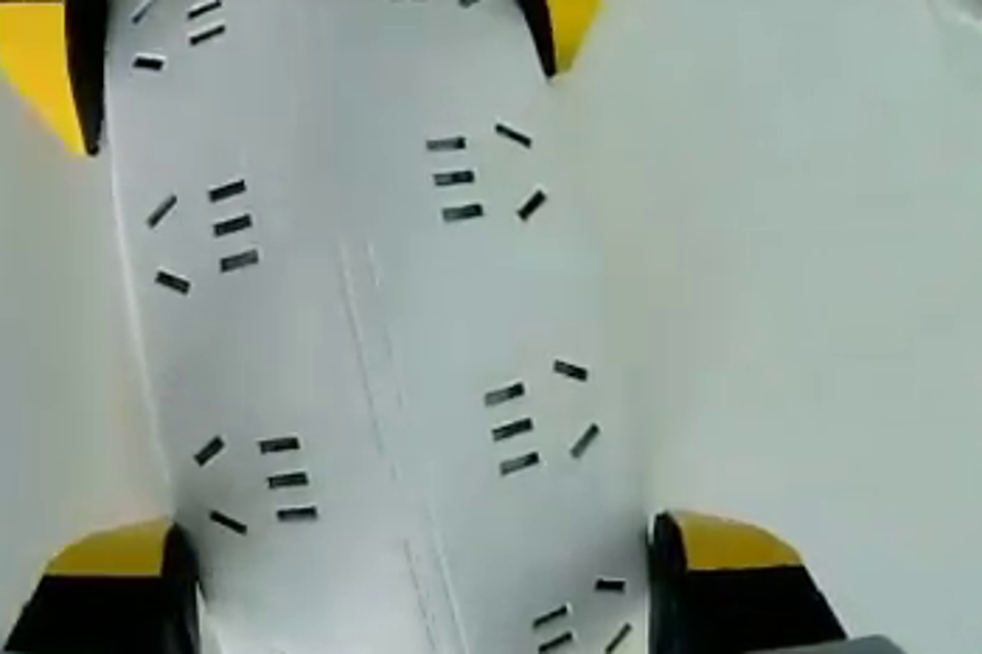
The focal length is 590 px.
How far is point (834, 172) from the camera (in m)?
0.141
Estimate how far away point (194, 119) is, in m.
0.102
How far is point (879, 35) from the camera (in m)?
0.150
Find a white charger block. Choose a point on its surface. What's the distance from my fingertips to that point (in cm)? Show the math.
Where the fingertips would meet: at (474, 514), depth ≈ 12.8 cm
White charger block: at (363, 273), depth ≈ 9.9 cm
Forward = object depth - fingertip depth = 9.9 - 12.8 = -2.9 cm
Right of the fingertips ≈ -2.2 cm
Down from the fingertips ≈ -5.5 cm
Distance = √(forward² + right² + down²) = √((-2.9)² + (-2.2)² + (-5.5)²) = 6.6 cm
